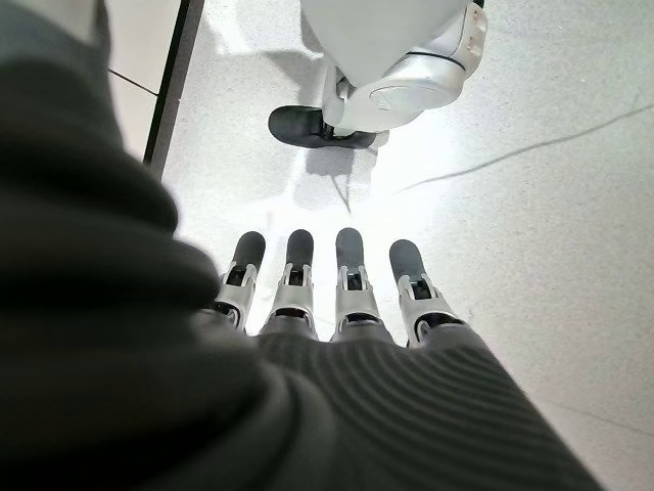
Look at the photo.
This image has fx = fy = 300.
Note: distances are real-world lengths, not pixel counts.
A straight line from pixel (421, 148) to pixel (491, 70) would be 6 inches long.
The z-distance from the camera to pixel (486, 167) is 19 inches.
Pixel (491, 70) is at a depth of 18 inches.
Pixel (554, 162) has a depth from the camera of 18 inches.
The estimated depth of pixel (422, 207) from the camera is 20 inches.
